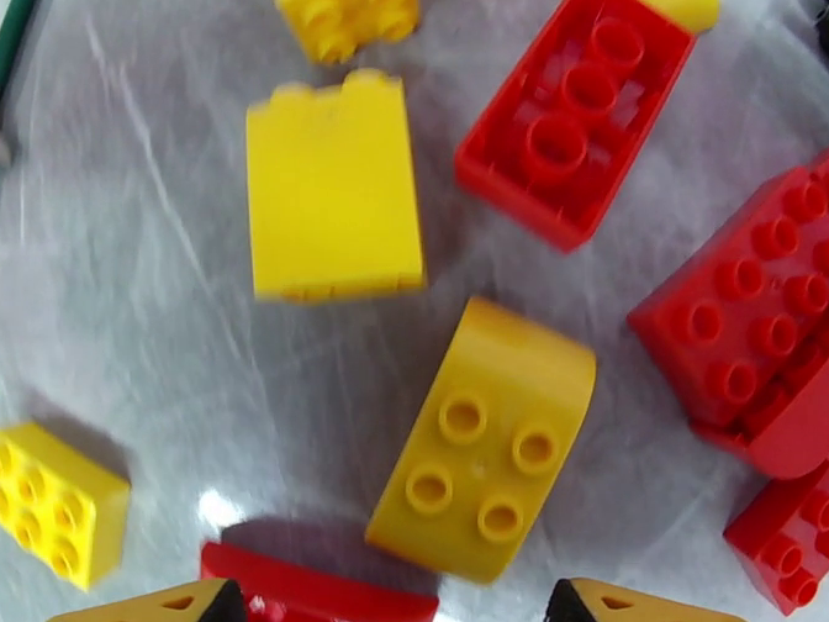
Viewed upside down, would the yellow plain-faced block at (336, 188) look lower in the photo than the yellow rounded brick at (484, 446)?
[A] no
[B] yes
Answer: B
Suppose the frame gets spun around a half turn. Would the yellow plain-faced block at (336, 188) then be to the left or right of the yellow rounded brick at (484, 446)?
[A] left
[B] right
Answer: B
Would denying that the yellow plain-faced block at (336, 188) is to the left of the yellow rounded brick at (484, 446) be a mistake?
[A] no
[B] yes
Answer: B
